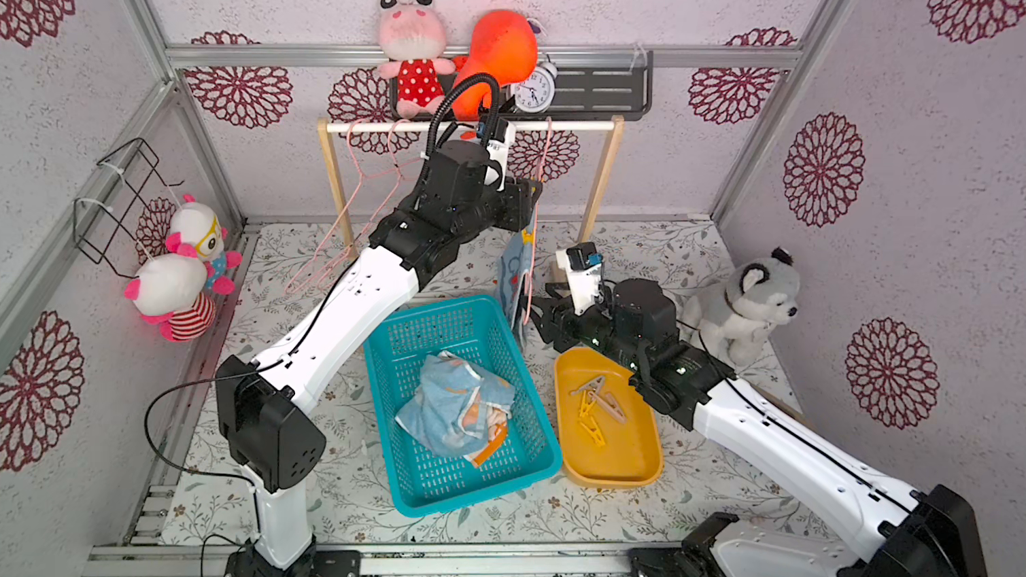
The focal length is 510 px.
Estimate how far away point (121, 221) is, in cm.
78.4
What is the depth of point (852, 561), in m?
0.490
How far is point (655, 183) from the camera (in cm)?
120.8
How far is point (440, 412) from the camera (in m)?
0.845
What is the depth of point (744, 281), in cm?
86.5
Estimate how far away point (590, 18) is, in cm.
91.7
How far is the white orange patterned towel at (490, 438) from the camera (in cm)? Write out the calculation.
Edge pixels: (478, 467), (502, 408)
True size ≈ 10.7 cm
Size in the image = sqrt((502 - 478)^2 + (467 - 408)^2) = 64 px
Distance from the camera = focal length * true size / size in the image = 510 * 10.7 / 64 = 85.3 cm
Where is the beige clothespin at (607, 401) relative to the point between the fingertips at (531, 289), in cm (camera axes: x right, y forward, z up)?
16.2, 15.6, -21.0
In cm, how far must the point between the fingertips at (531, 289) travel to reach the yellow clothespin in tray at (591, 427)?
30.6
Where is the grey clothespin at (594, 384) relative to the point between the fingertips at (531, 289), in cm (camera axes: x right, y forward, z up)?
14.6, 18.4, -18.5
